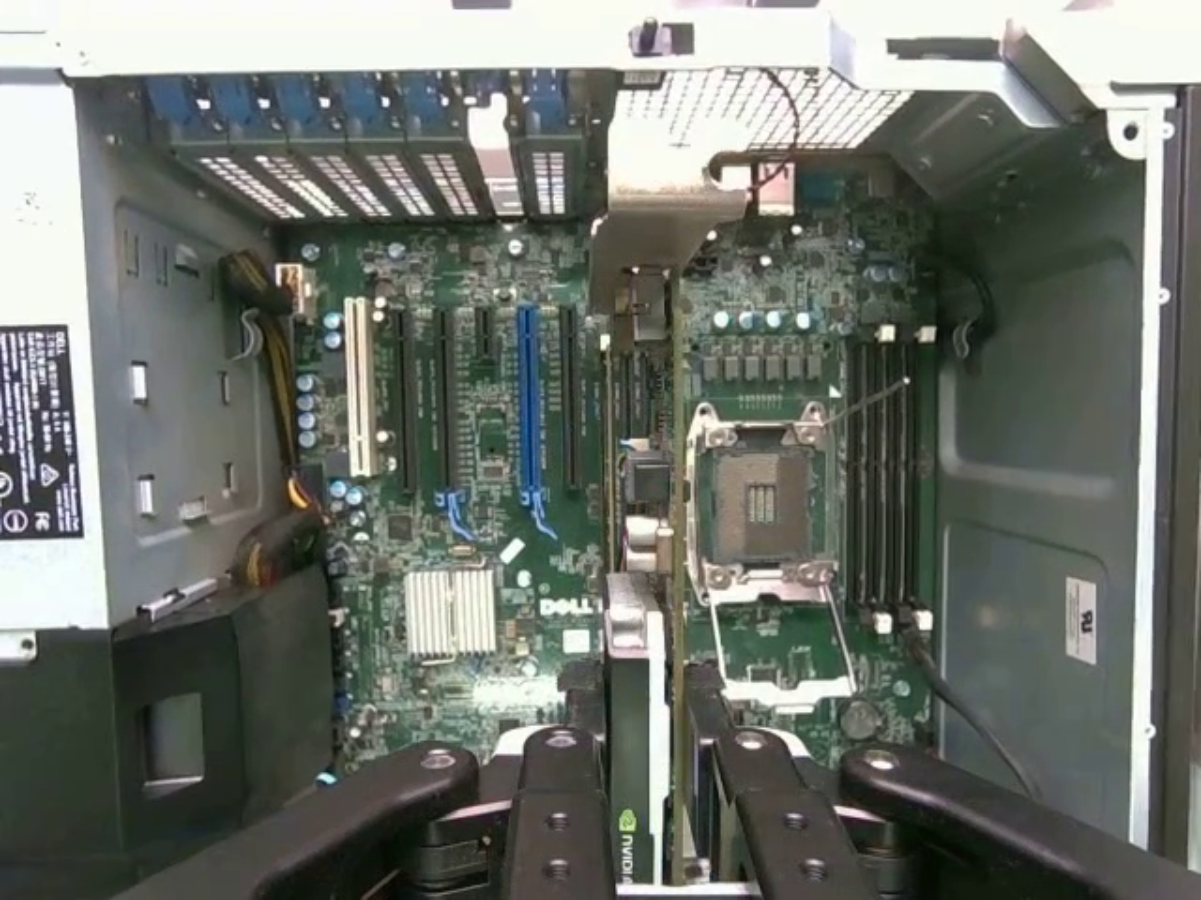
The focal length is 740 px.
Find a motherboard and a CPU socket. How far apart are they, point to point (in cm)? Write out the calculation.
Motherboard: pixel (485, 445), depth: about 36.9 cm
CPU socket: pixel (747, 469), depth: about 37.2 cm
Offset in the image plane: about 13.2 cm
Depth offset = 37.2 - 36.9 = 0.3 cm
Distance = sqrt(offset in the image plane^2 + depth offset^2) = sqrt(13.2^2 + 0.3^2) = 13.2 cm
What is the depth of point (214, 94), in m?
0.239
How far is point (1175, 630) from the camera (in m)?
0.233
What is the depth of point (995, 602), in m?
0.330
